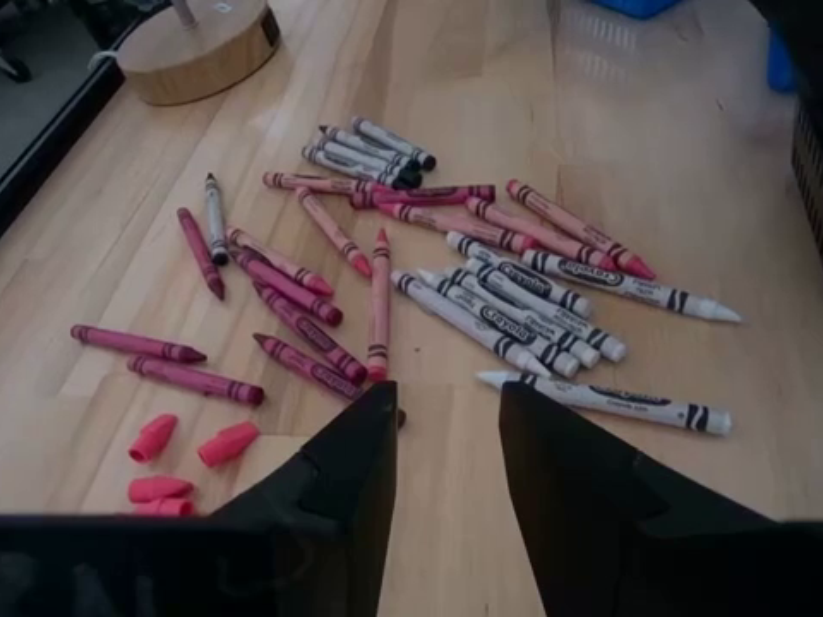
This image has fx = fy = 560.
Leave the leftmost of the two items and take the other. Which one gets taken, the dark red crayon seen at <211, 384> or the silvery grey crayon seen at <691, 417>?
the silvery grey crayon
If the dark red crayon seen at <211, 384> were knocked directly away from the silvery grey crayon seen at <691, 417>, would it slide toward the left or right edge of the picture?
left
